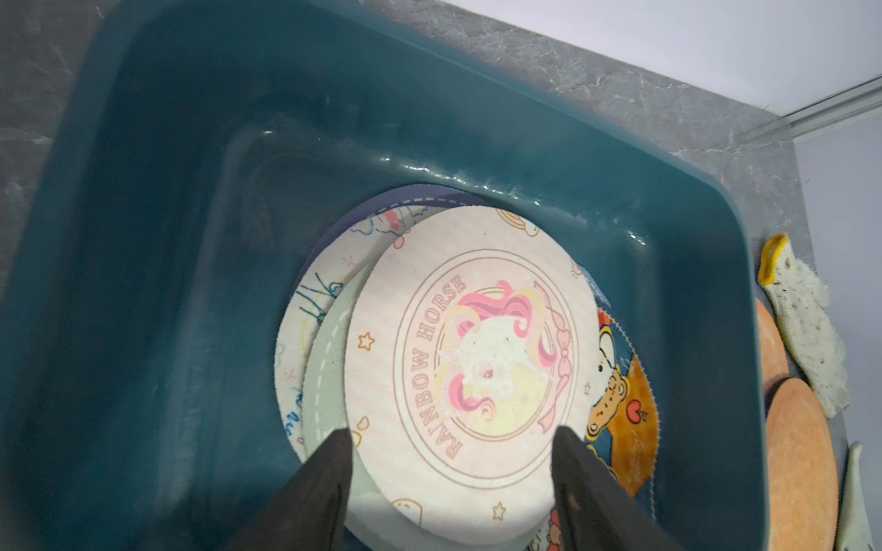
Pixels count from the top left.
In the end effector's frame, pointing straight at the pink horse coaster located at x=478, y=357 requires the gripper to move down.
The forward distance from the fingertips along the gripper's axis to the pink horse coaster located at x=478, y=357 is 8 cm.
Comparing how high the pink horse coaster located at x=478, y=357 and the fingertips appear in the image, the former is higher.
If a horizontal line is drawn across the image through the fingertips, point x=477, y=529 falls below it.
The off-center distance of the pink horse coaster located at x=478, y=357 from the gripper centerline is 2 cm to the right.
